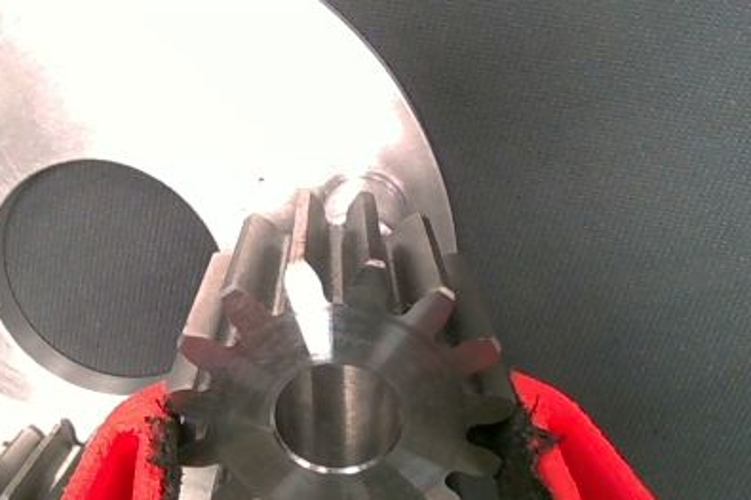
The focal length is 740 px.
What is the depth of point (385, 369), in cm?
8.2
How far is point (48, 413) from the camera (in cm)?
16.3
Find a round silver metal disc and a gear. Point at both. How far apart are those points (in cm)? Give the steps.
Round silver metal disc: pixel (139, 44), depth: about 13.4 cm
Gear: pixel (333, 377), depth: about 8.6 cm
Difference in the image plane: about 5.9 cm
Depth difference = 13.4 - 8.6 = 4.8 cm
Distance = sqrt(difference in the image plane^2 + depth difference^2) = sqrt(5.9^2 + 4.8^2) = 7.6 cm
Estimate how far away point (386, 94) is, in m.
0.130
